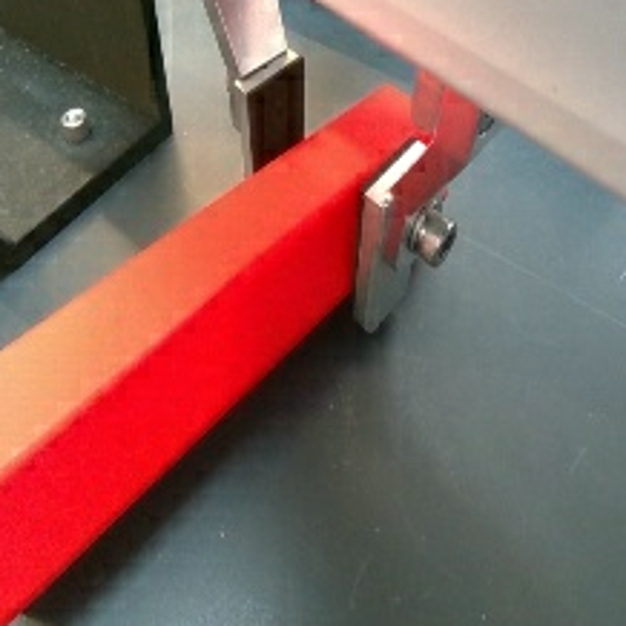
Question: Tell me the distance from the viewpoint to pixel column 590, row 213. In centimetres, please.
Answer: about 18cm

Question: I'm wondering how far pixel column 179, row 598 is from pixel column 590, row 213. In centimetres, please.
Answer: about 18cm

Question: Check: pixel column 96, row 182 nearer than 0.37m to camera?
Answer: yes

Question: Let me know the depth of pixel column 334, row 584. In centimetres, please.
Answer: about 11cm

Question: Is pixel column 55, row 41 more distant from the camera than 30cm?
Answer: no

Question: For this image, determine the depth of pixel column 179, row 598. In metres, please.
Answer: about 0.10m

